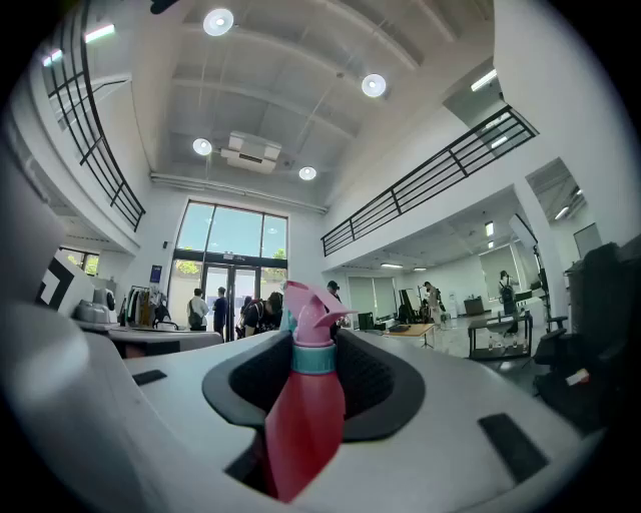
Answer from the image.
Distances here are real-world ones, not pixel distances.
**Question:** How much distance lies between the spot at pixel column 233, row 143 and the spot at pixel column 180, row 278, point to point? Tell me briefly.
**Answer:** approx 3.60 meters

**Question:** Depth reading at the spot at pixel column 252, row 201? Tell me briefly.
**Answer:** It's roughly 4.27 meters from the lens.

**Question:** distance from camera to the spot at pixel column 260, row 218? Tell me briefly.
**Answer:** It's about 4.60 meters away.

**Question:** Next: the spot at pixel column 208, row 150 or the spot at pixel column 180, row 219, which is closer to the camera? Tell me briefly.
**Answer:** The spot at pixel column 208, row 150 is nearer.

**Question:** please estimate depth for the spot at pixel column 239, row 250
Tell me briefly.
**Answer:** Approximately 4.01 meters.

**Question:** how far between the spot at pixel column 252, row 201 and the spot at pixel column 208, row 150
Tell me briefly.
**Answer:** Somewhere around 1.89 meters.

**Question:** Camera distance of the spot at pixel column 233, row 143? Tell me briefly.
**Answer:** Approximately 2.90 meters.

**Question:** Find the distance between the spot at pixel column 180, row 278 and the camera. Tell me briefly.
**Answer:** 3.06 meters from the camera.

